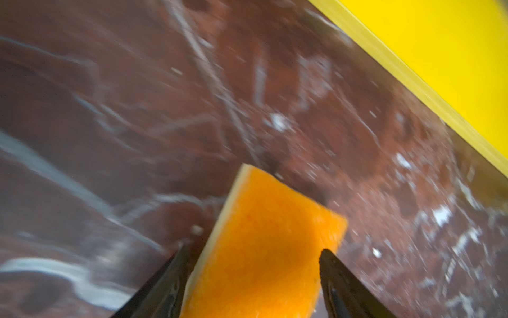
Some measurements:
### If the picture were rotated 90 degrees to the right, would the innermost orange sponge sit below or above the yellow block @ (438, 42)?
above

### Suppose the yellow block @ (438, 42) and the innermost orange sponge swapped positions. From the camera's view, which side of the yellow block @ (438, 42) would the innermost orange sponge sit on, right or left?
right

### Sweeping your gaze up the frame from its lower edge, which would you notice first, the innermost orange sponge or the yellow block @ (438, 42)?
the innermost orange sponge

